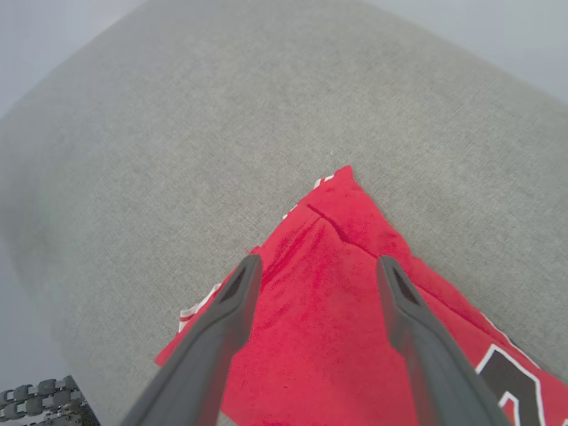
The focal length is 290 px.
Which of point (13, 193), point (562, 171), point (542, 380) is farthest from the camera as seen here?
point (13, 193)

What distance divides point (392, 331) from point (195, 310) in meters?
0.174

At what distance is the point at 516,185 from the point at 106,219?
365 mm

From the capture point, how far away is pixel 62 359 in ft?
0.879

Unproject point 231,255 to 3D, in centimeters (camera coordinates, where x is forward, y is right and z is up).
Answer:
(24.3, -4.3, -3.5)

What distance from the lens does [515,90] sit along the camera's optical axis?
26.2 cm

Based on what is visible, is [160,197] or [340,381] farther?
[160,197]

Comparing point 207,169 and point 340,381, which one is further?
point 207,169

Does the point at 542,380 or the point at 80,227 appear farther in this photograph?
the point at 80,227

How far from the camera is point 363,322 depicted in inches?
6.67

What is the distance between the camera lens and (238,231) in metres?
0.249

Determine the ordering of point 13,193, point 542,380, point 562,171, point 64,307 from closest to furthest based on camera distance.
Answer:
point 542,380
point 562,171
point 64,307
point 13,193

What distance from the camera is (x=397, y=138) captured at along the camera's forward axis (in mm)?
252

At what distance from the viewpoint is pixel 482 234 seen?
19.9 centimetres

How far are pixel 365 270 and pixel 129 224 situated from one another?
0.734ft

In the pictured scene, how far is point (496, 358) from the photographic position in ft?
0.479

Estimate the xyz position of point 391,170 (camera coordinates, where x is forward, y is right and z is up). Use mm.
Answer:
(238, 90, 36)

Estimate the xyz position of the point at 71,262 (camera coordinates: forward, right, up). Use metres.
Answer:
(0.299, -0.206, -0.049)

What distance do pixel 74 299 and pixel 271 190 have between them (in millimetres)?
213

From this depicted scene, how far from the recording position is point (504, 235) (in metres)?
0.196

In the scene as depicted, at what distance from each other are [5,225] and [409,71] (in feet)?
1.552

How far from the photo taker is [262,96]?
0.307 meters

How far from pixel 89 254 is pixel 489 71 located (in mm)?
431
